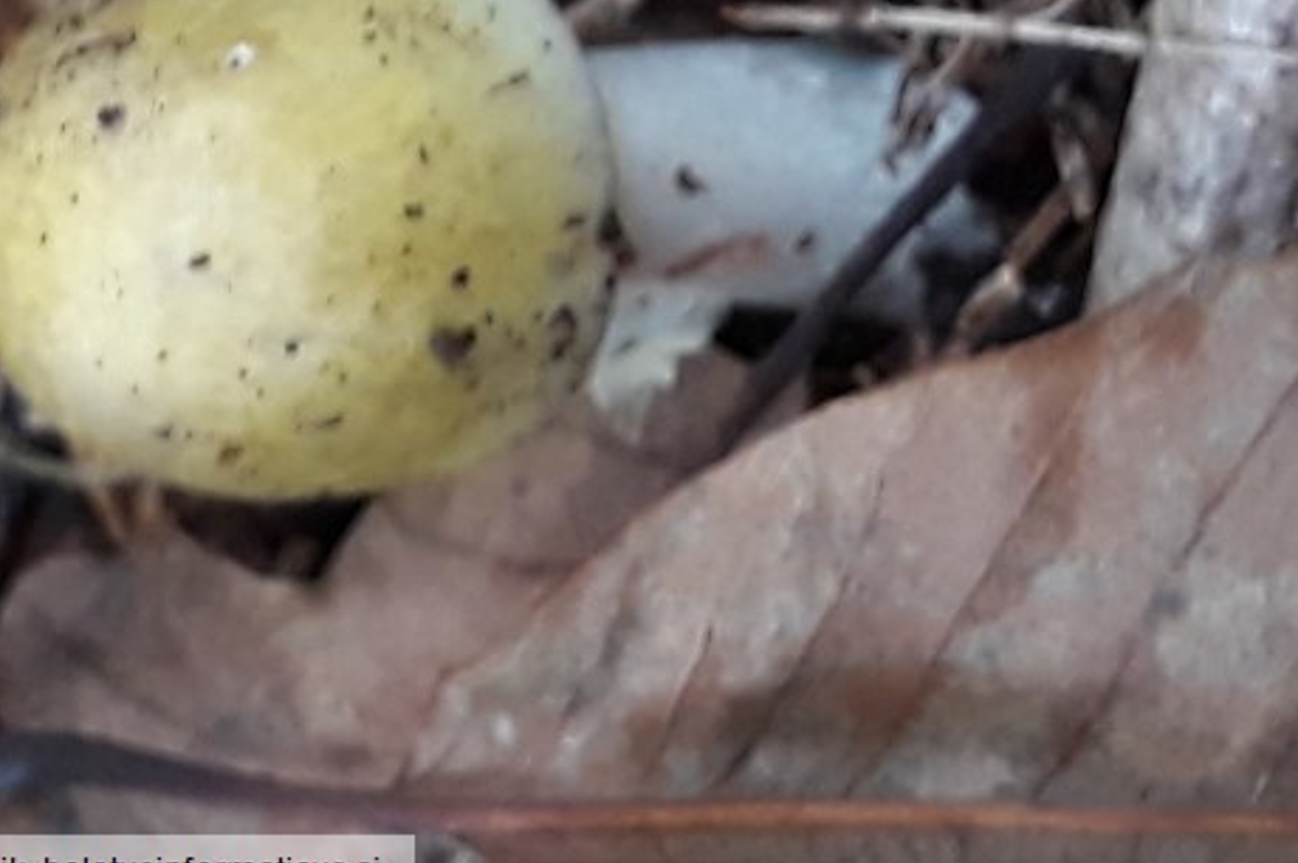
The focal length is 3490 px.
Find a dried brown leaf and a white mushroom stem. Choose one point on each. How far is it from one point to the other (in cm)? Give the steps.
Dried brown leaf: at (328, 635), depth ~ 20.3 cm
White mushroom stem: at (749, 193), depth ~ 20.8 cm
Difference across the image ~ 3.6 cm
Depth difference = 20.8 - 20.3 = 0.5 cm
Total distance = sqrt(difference across the image**2 + depth difference**2) = sqrt(3.6**2 + 0.5**2) = 3.6 cm
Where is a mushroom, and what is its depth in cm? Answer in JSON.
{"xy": [387, 210], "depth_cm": 17.6}
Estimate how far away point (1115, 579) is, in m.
0.18
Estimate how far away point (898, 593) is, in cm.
18.0
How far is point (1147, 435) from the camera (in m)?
0.18
